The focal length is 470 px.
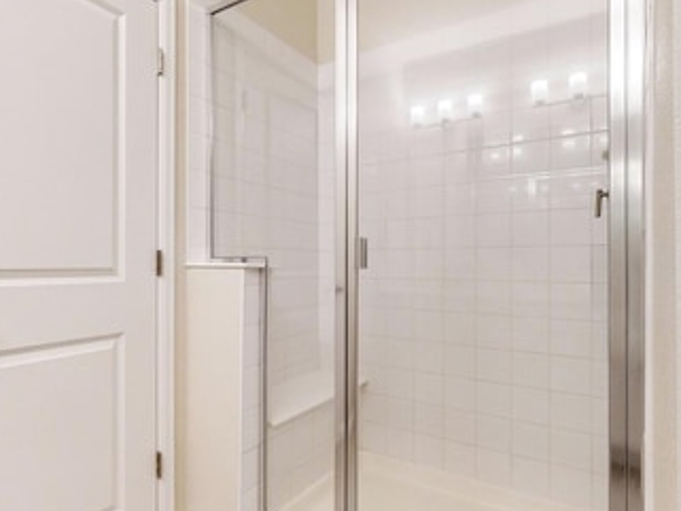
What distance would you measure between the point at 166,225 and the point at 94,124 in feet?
1.22

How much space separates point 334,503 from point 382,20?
161cm

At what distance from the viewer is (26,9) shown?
1.17m

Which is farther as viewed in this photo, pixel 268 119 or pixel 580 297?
pixel 268 119

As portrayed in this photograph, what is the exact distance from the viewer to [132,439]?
4.69 feet

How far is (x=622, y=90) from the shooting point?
42.6 inches

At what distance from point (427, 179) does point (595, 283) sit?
0.67m

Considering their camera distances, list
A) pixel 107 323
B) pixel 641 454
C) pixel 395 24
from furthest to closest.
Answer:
pixel 395 24 > pixel 107 323 > pixel 641 454

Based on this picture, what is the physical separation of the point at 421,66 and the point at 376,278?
828 millimetres

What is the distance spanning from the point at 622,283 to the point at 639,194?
0.20 meters

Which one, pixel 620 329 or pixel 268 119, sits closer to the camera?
pixel 620 329

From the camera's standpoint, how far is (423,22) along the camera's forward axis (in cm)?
170

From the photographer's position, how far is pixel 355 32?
1510 millimetres

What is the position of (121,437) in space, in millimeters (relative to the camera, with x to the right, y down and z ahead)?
(-671, 558, 1402)

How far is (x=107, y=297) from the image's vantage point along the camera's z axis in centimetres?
136

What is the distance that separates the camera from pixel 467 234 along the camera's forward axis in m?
1.73

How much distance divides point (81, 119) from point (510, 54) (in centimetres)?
142

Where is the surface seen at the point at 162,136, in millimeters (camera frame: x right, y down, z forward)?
(-589, -390, 1518)

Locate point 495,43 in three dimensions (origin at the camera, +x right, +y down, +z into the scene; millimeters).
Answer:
(550, -760, 1690)

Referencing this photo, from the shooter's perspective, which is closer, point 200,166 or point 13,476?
point 13,476

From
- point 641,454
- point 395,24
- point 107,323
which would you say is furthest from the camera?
point 395,24

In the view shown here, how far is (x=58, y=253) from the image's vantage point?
4.07 ft

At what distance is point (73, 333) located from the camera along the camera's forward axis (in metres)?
1.28
